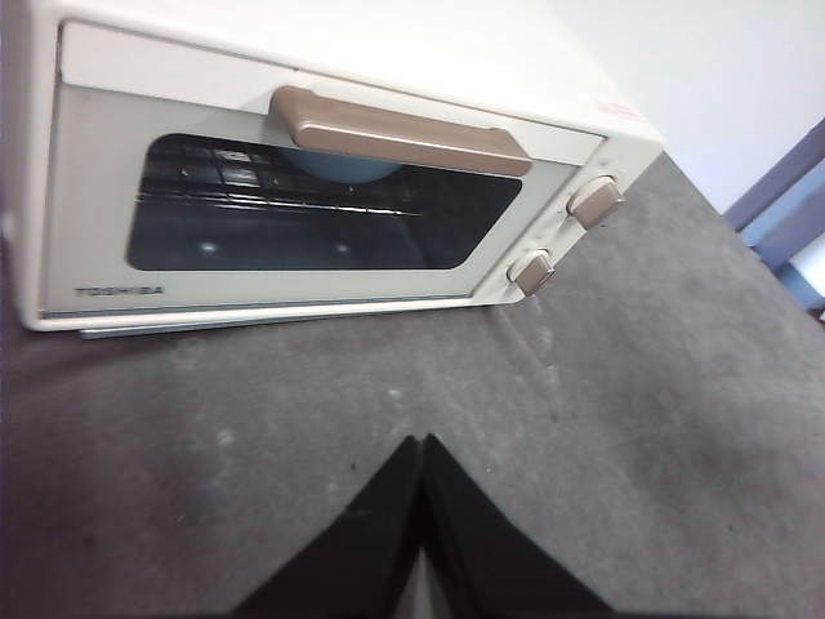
the beige handle at column 398, row 133 along-axis offset from the gripper tips = 16.5 centimeters
gripper line-up move for the beige handle at column 398, row 133 = Left: 1.1 centimeters and up: 5.4 centimeters
